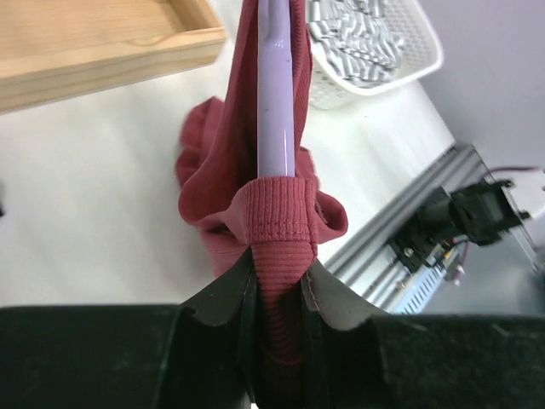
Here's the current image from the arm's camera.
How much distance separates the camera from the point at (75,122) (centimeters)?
33.3

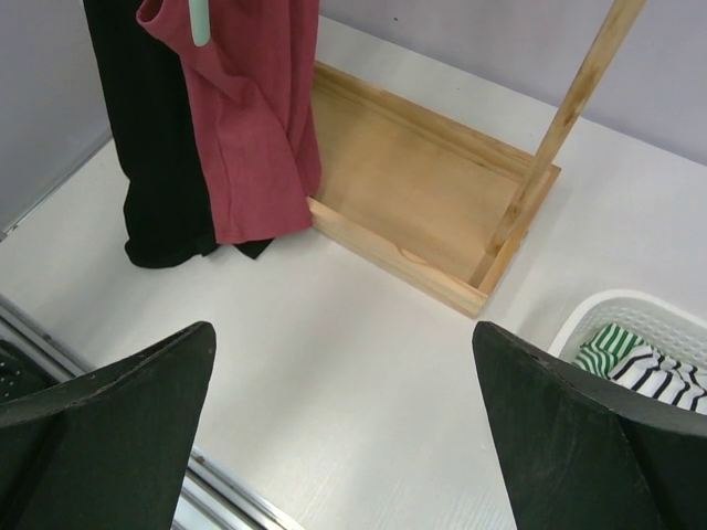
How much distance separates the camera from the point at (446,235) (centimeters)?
59.8

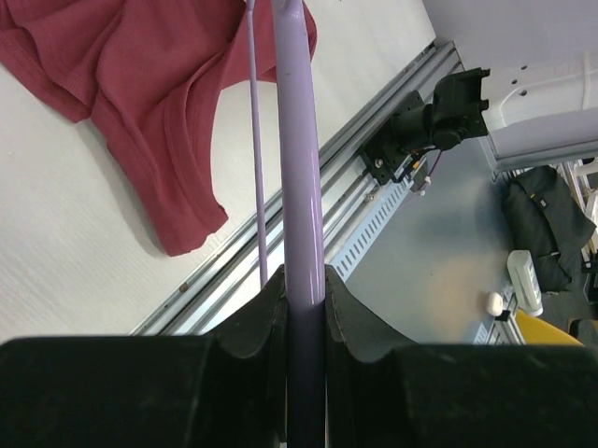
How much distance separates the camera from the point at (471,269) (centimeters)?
72.0

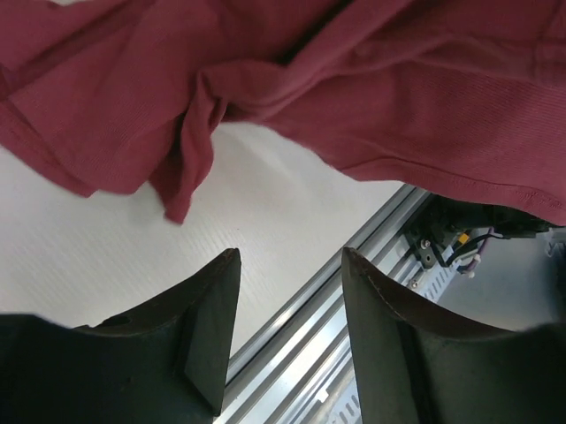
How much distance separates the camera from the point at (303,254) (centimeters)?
34.4

